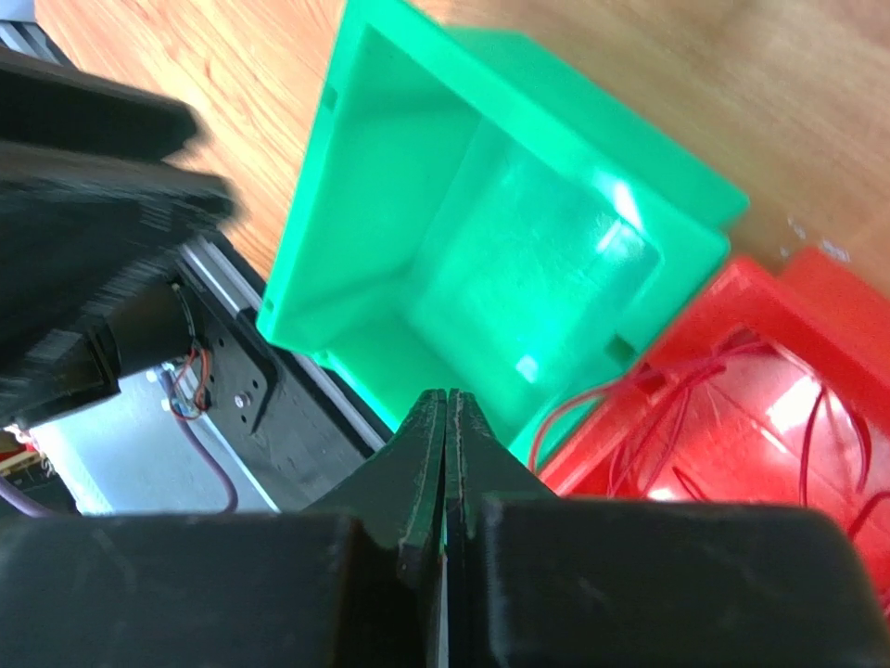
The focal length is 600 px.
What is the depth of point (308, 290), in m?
0.244
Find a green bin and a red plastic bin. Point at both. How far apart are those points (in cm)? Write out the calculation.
Green bin: pixel (504, 242), depth ≈ 25.0 cm
Red plastic bin: pixel (850, 402), depth ≈ 11.5 cm
Offset in the image plane ≈ 7.4 cm
Depth offset = 25.0 - 11.5 = 13.5 cm
Straight-line distance = √(offset in the image plane² + depth offset²) = √(7.4² + 13.5²) = 15.4 cm
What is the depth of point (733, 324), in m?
0.125
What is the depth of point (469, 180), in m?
0.251
